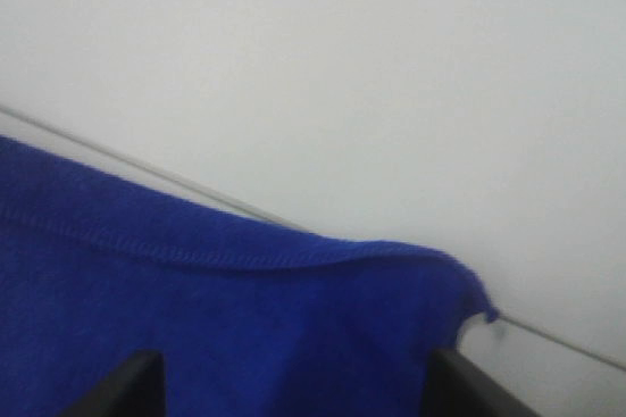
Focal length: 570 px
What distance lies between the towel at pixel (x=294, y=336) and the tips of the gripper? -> Approximately 66 mm.
